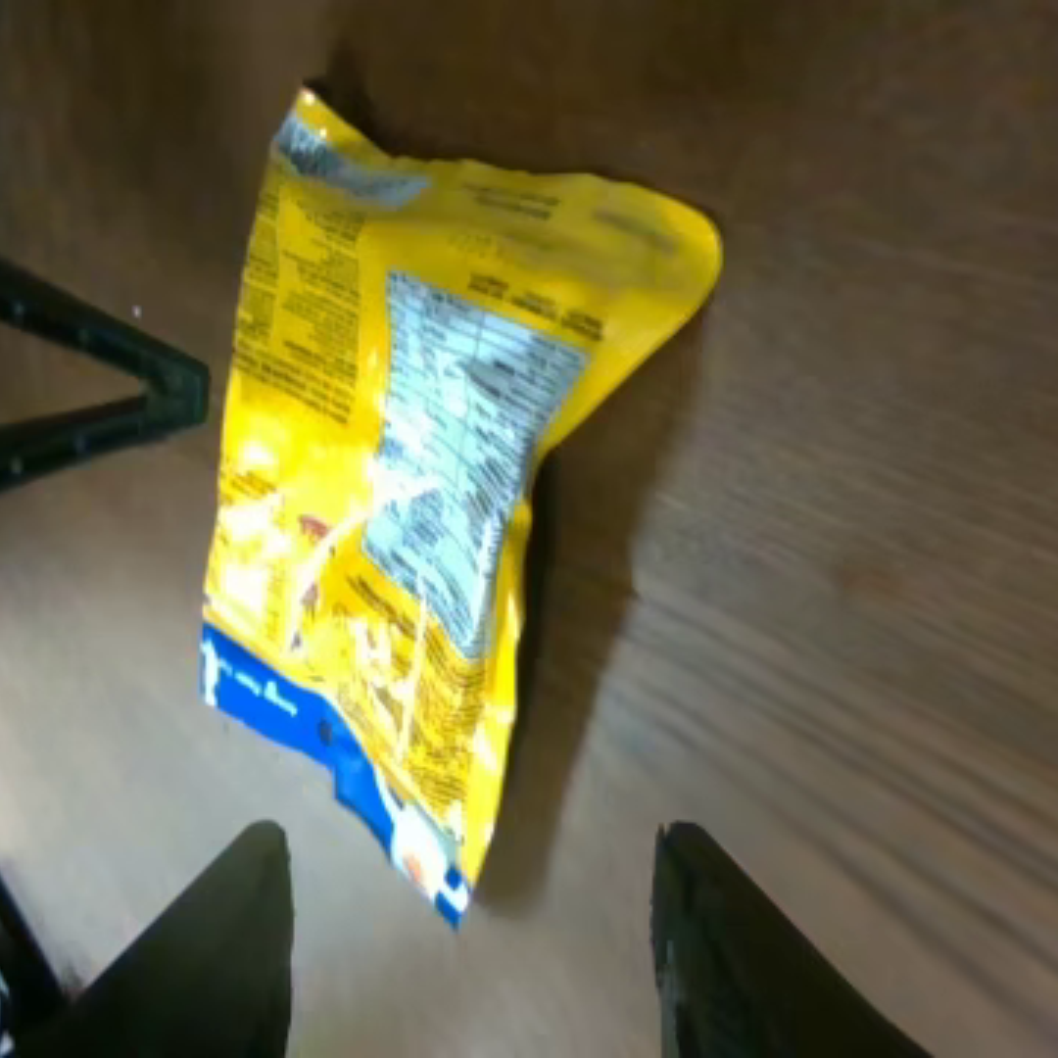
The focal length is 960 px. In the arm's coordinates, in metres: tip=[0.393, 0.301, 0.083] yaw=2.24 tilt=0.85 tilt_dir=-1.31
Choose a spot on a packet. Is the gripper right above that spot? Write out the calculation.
Packet: pixel (462, 292)
Spot straight below the gripper: (858, 691)
Gap right in the picture ≈ -0.072 m
Gap up in the picture ≈ 0.068 m
Picture right, in the arm's axes = (cos(yaw), sin(yaw)) = (cos(2.24), sin(2.24)) = (-0.620, 0.784)
Picture up, in the arm's axes = (-sin(yaw), cos(yaw)) = (-0.784, -0.620)
Move = gap right × picture right + gap up × picture up = -0.072 × (-0.620, 0.784) + 0.068 × (-0.784, -0.620) = (-0.009, -0.099) m
Goal = tip + move = (0.393, 0.301) + (-0.009, -0.099) = (0.384, 0.202) m
Distance to move = √((-0.009)² + (-0.099)²) = 0.099 m
Lined up (within 0.02 m)? 0.099 ≥ 0.02, so no
